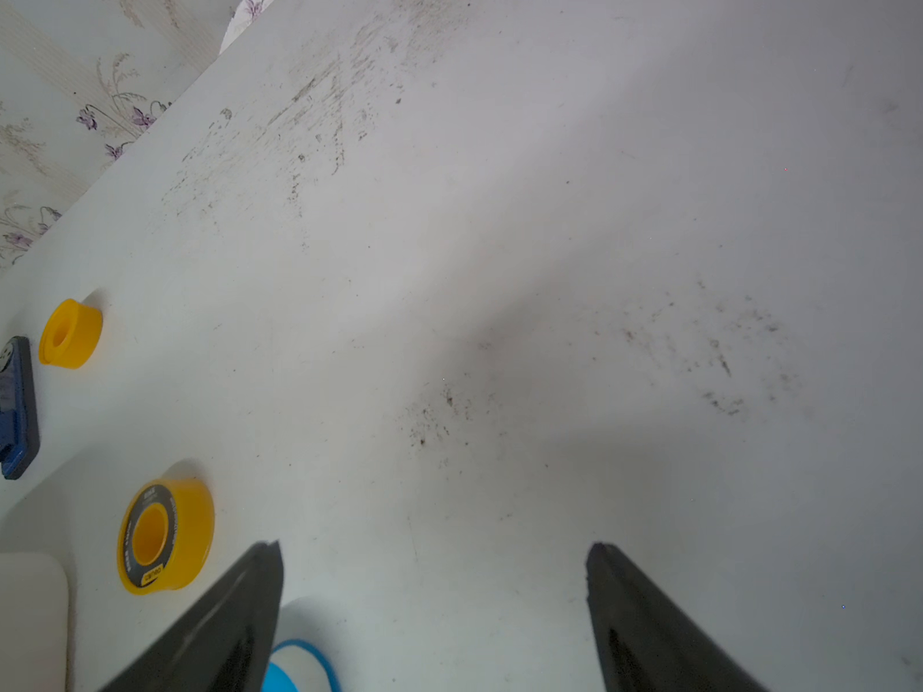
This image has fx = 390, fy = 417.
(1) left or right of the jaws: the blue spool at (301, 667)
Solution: Pretty sure it's left.
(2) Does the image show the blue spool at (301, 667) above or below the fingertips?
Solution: The blue spool at (301, 667) appears below the fingertips in the image.
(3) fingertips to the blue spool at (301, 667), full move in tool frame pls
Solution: You'd move 51 mm to the left, 93 mm down and 24 mm forward.
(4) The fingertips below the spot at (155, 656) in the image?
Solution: No.
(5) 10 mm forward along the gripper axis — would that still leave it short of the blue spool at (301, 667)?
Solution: Yes.
